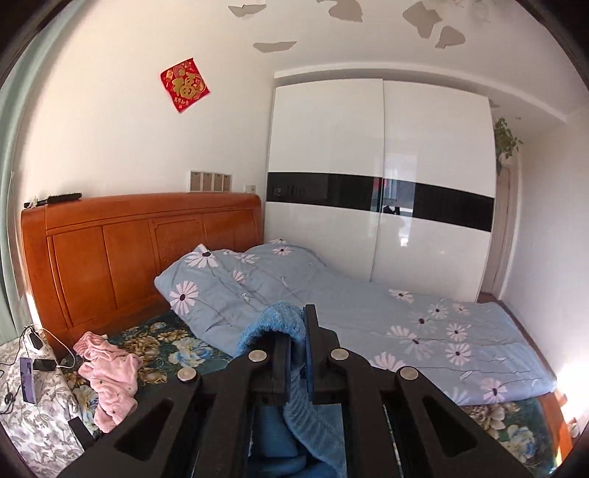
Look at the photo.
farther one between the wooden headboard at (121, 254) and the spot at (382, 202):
the spot at (382, 202)
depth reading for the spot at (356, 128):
5 feet
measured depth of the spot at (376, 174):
6 feet
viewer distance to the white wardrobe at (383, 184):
6 feet
